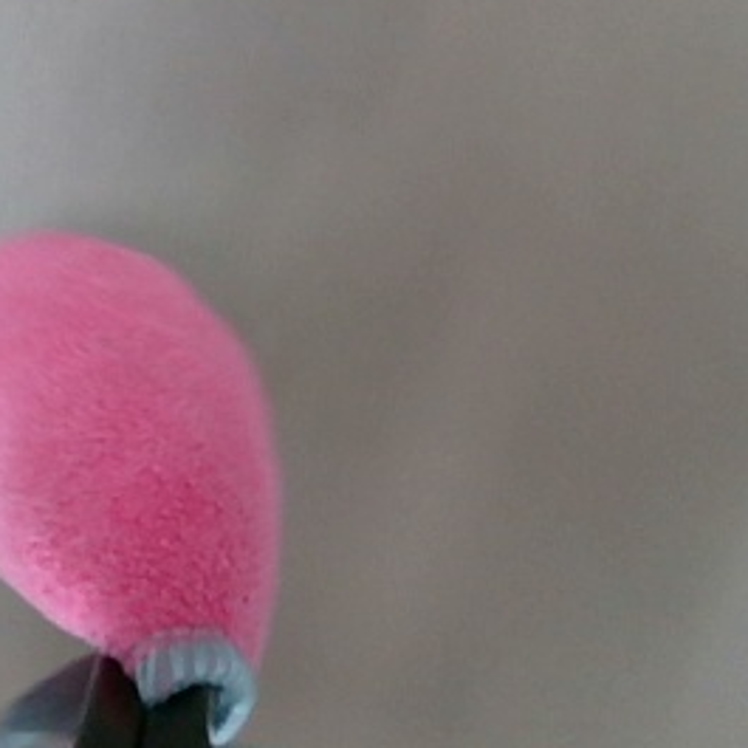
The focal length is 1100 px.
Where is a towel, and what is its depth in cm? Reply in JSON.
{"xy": [103, 458], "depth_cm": 16.6}
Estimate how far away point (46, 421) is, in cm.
17.8
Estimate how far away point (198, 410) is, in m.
0.169
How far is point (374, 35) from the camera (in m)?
0.482
